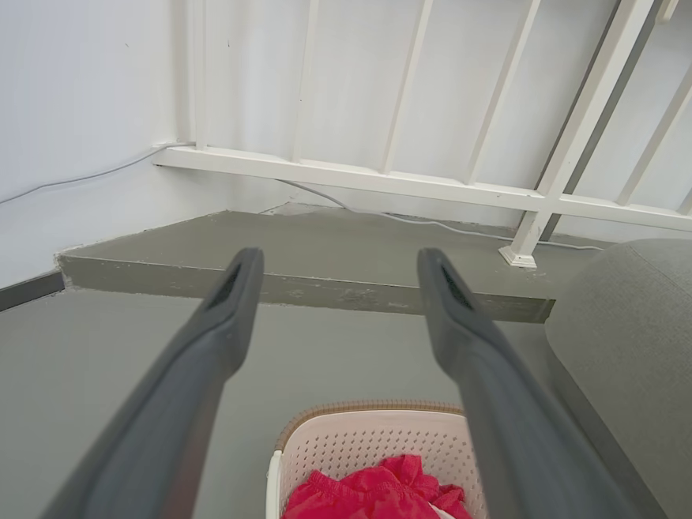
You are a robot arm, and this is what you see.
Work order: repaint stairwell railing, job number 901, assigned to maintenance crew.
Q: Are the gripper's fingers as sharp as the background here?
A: No, the gripper's fingers look blurrier than the railing and floor behind them.
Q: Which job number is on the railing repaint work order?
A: Job number 901
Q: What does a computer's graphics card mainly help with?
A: Rendering images and video
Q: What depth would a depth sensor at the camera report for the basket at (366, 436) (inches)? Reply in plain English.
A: Looks like 19.4 inches.
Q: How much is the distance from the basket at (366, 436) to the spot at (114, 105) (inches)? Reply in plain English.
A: Estimated: 25.3 inches.
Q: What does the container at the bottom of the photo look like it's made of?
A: It looks like it's made of molded plastic with small holes in it.
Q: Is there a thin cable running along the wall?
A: Yes, there is.
